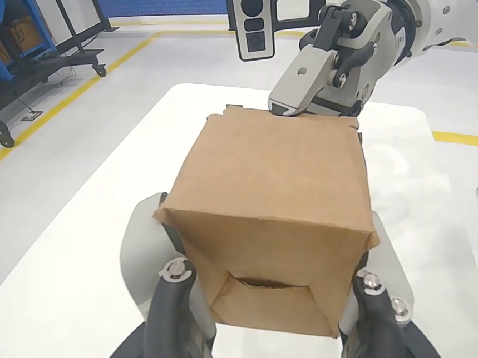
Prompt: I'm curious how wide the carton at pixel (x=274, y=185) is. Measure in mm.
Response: 80 millimetres

